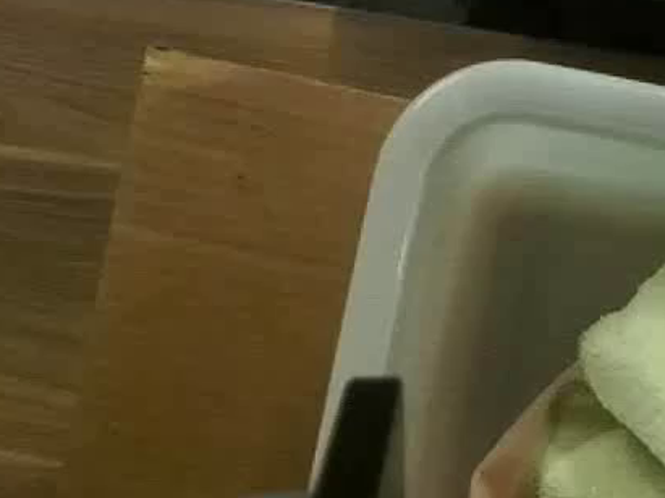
What distance is there between the peach shirt at (504, 490) and point (237, 311), in metres? Roughly is fine. Just the number. Answer: 0.12
What distance is there between point (67, 492) and point (146, 115), in metres? Roughly is fine. Just the number. Answer: 0.14
What distance is there between point (557, 401) and point (47, 447), in metres? Roughly is fine. Just the number. Answer: 0.44
What distance is there between point (81, 18) and point (139, 409), in metres? Roughly is fine. Just the number. Answer: 0.36
Of the peach shirt at (504, 490) and point (67, 492), is the latter farther from the camera? Return a boolean. Answer: True
Is it point (47, 447) or point (139, 409) that's closer to the camera? Answer: point (139, 409)
